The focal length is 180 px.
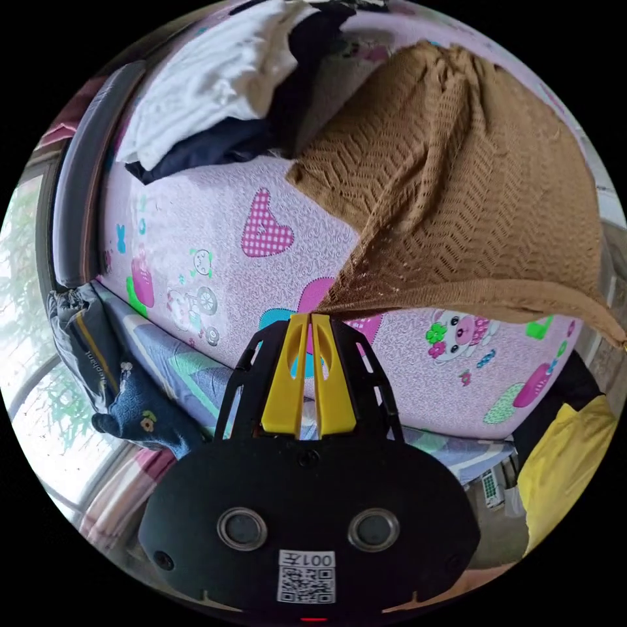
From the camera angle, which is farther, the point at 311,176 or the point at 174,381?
the point at 174,381

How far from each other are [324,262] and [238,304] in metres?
0.176

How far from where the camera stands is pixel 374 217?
0.211 metres

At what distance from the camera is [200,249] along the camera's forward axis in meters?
0.289

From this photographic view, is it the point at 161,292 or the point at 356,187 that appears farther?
the point at 161,292

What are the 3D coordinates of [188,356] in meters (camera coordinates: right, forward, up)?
(-0.300, 0.367, -0.090)

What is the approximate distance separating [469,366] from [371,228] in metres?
0.302

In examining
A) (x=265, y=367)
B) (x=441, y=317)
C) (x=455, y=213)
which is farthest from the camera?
(x=441, y=317)

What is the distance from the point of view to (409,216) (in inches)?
8.18

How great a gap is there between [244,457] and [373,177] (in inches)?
11.19

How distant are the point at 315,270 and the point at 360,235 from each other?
3.23 inches

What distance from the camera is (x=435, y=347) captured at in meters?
0.268

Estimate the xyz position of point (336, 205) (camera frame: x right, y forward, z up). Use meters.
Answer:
(0.026, 0.215, 0.148)

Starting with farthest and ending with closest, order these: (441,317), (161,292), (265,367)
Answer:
(161,292)
(441,317)
(265,367)

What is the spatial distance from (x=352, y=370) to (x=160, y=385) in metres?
0.694

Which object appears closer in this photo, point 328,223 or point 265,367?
point 265,367

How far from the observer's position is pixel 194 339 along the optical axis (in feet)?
1.285

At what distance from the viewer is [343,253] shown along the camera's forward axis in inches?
9.64

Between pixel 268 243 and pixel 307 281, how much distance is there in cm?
8.5

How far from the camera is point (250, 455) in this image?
0.046m

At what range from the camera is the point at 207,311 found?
1.131ft

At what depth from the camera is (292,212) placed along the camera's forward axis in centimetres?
23.4

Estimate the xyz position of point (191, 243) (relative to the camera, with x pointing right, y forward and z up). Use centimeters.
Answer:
(-24.0, 28.9, 14.4)
